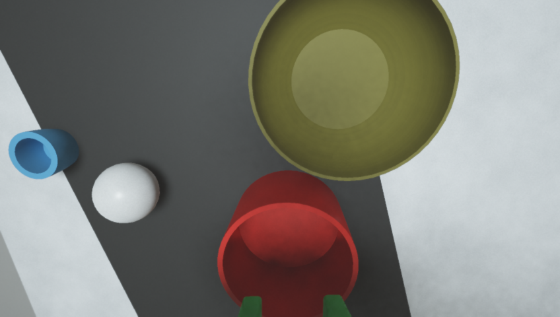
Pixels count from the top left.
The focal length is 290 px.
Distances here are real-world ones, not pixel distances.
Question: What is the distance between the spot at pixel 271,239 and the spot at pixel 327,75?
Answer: Roughly 12.2cm

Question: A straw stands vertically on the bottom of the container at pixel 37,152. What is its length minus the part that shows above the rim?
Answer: Roughly 2.0cm

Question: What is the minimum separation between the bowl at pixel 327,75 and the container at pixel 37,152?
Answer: Roughly 13.4cm

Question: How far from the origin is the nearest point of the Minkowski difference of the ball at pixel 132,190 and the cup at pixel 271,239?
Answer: Roughly 5.2cm

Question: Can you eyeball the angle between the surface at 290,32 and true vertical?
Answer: Roughly 36°

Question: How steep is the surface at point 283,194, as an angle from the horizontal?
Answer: Roughly 90°

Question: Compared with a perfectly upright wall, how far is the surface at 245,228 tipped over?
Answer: Roughly 90°

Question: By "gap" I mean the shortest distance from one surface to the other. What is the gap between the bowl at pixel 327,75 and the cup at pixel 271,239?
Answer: Roughly 1.3cm

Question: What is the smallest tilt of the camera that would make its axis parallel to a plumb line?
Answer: Roughly 16°

